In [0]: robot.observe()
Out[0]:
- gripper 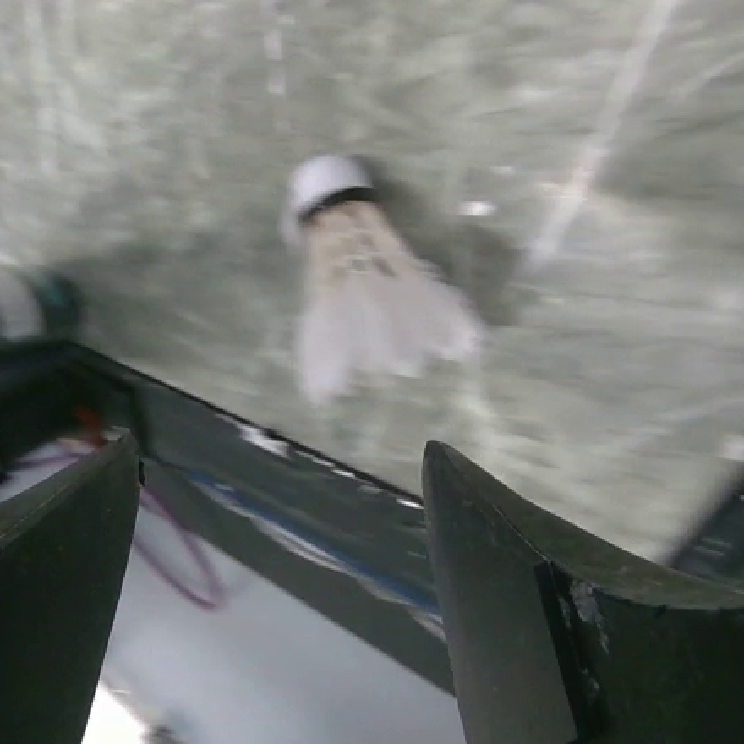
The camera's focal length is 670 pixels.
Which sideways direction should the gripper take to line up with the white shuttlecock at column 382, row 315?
right

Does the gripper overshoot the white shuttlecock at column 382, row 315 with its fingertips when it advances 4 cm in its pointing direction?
nope

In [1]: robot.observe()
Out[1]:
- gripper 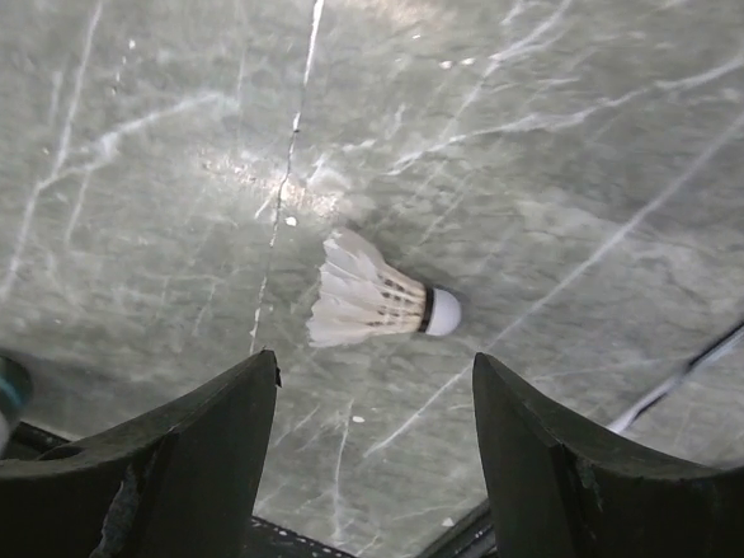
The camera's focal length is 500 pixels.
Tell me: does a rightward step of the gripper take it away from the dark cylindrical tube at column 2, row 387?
yep

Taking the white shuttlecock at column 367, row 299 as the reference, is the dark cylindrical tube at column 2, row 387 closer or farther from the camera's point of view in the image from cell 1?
farther

